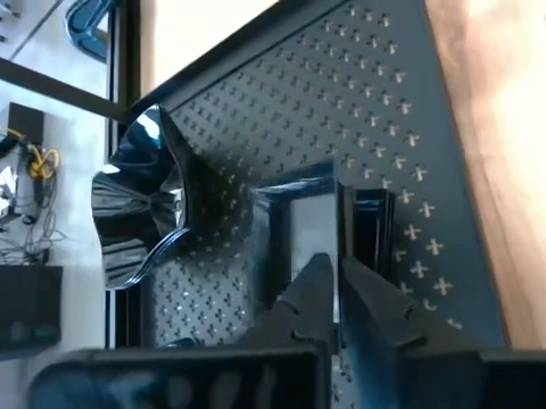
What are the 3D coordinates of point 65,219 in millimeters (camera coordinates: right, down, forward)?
(-1296, 97, 2418)

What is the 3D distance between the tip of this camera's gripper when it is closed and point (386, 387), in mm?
46

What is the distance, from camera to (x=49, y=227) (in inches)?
100.01

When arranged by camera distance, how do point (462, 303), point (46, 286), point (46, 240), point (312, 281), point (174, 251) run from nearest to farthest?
point (312, 281) → point (462, 303) → point (174, 251) → point (46, 286) → point (46, 240)

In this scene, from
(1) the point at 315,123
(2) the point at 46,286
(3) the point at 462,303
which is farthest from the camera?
(2) the point at 46,286

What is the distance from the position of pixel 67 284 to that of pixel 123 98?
2.303 m

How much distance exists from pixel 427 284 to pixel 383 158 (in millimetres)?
58

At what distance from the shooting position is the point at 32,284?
2203mm

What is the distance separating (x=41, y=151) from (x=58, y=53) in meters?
0.765

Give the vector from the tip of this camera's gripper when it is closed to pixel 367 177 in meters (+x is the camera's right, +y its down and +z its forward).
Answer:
(0.025, -0.032, 0.060)

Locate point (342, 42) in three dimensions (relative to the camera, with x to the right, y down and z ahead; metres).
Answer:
(0.036, -0.084, 0.188)

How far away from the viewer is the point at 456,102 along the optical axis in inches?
5.91

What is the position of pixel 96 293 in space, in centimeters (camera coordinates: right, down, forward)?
(-93.9, 47.8, 204.3)

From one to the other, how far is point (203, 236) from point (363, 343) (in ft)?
0.561

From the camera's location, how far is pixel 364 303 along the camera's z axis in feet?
0.247

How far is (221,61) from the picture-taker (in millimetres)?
248

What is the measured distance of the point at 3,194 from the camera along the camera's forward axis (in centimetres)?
268.9

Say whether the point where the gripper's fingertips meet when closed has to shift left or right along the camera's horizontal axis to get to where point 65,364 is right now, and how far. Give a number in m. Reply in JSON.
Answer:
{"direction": "left", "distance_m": 0.040}

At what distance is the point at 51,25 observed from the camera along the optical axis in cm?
304.8

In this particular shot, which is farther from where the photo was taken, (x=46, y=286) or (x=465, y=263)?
(x=46, y=286)

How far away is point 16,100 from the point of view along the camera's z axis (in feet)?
10.255

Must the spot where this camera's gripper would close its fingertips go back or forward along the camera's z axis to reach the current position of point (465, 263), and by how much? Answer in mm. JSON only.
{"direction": "forward", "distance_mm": 27}

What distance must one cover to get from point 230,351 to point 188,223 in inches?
6.21

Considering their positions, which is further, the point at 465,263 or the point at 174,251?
the point at 174,251

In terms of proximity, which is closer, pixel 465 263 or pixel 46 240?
pixel 465 263

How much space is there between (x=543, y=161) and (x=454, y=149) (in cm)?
3.2

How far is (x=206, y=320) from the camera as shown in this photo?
22.3cm
